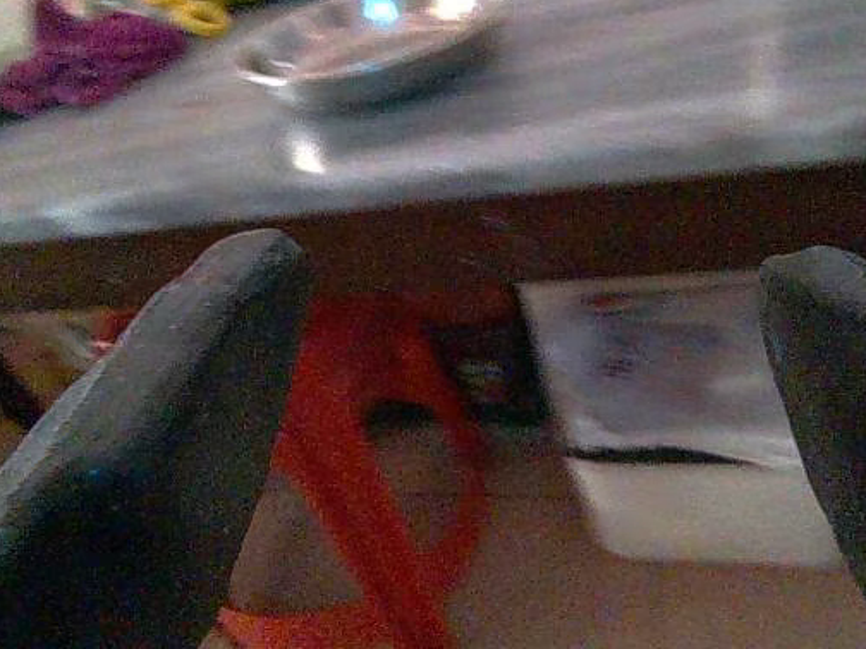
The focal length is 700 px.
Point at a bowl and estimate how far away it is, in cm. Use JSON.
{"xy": [366, 47], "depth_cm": 40.4}
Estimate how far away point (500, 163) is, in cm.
27.3
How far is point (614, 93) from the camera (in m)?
0.301
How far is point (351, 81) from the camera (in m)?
0.321
